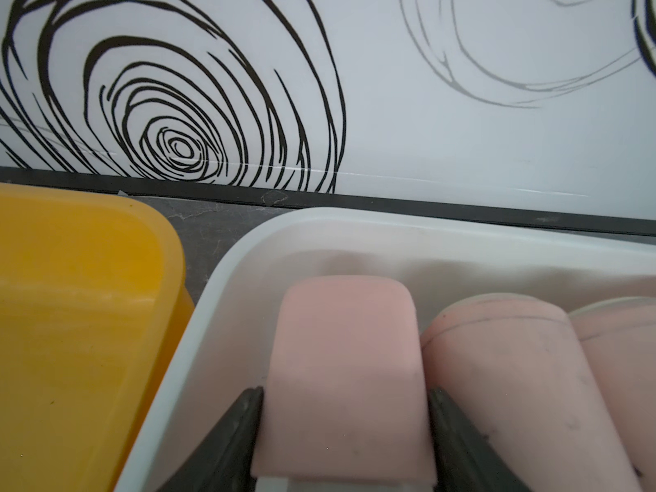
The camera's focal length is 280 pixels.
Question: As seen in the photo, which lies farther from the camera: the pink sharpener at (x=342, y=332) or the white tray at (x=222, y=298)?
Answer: The white tray.

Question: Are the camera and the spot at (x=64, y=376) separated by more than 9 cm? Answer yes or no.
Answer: Yes.

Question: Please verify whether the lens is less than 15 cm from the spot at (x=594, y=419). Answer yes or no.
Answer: Yes.

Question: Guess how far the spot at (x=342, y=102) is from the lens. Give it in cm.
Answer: 22.3 cm.

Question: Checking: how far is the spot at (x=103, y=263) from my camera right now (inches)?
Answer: 6.5 in.

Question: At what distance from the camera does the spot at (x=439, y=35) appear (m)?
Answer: 0.186 m.

